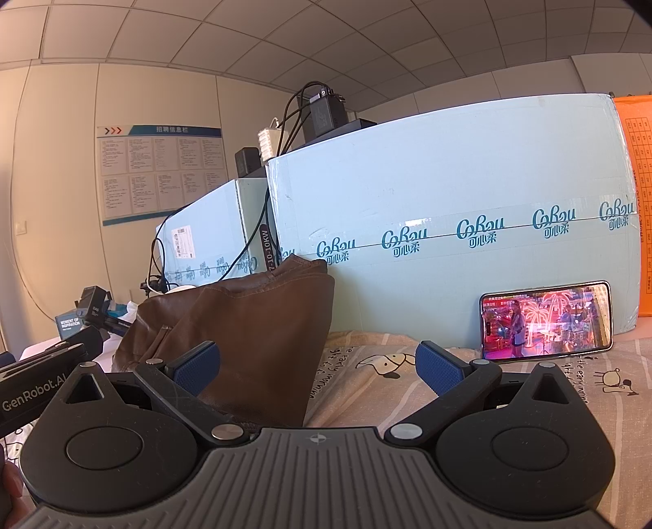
3D dist point <221, 246> to point <545, 164> (cm) = 50.5
3D dist point <463, 79> to point <310, 227> (cm) = 401.0
3D dist point <477, 76> to point <366, 166> (cm) = 397.0
sensor-to-point <463, 79> distance (cm) = 299.5
measured depth of point <545, 164> (cm) = 23.4
point <366, 166> camera range (cm) = 33.3
